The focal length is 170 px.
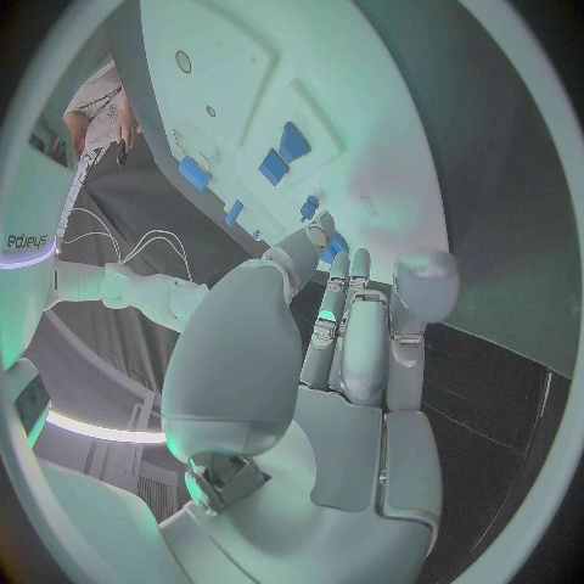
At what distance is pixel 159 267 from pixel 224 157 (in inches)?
46.84

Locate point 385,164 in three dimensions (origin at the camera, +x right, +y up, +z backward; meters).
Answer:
(0.060, 0.068, -0.088)

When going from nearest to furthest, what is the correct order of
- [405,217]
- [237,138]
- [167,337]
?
1. [405,217]
2. [237,138]
3. [167,337]

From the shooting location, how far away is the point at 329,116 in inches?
3.21

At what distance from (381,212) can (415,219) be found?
0.029 m

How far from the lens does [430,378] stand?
0.477 metres

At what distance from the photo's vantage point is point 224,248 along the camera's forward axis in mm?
1098

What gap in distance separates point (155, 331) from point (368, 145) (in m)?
1.408

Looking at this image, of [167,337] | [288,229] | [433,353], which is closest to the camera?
[288,229]

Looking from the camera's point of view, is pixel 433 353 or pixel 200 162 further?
pixel 433 353

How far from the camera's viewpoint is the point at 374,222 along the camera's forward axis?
0.136 meters

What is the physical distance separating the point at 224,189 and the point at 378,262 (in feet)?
0.936

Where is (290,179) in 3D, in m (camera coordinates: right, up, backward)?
(-0.005, 0.090, -0.149)

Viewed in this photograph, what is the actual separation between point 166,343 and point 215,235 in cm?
76.9

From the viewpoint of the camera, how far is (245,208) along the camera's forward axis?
283mm

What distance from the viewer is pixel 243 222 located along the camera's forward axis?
1.115 feet

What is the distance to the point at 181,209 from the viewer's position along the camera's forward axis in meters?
0.960

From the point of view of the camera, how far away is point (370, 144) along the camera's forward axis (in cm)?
8.2

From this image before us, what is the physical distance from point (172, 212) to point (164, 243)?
194mm

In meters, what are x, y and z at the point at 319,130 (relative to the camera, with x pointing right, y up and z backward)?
(0.016, 0.087, -0.090)

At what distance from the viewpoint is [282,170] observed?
133mm

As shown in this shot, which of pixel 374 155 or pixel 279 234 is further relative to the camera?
pixel 279 234

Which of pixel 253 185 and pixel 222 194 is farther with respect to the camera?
pixel 222 194
